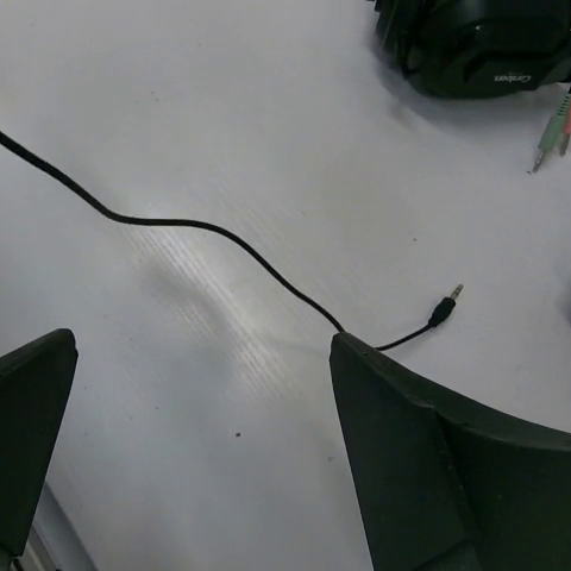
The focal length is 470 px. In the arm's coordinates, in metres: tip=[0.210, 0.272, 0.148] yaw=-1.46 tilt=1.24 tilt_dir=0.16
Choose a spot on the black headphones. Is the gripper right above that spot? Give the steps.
Black headphones: pixel (458, 48)
Spot straight below the gripper: (237, 396)
Error right in the image ≈ 0.137 m
Error up in the image ≈ 0.192 m
Image right, in the arm's axes = (cos(yaw), sin(yaw)) = (cos(-1.46), sin(-1.46)) = (0.111, -0.994)
Image up, in the arm's axes = (-sin(yaw), cos(yaw)) = (0.994, 0.111)
Move = error right × image right + error up × image up = 0.137 × (0.111, -0.994) + 0.192 × (0.994, 0.111) = (0.206, -0.115) m
New position = tip + move = (0.210, 0.272) + (0.206, -0.115) = (0.416, 0.157) m
Length of the move = √(0.206² + (-0.115)²) = 0.236 m
Lined up (within 0.02 m)? 0.236 ≥ 0.02, so no
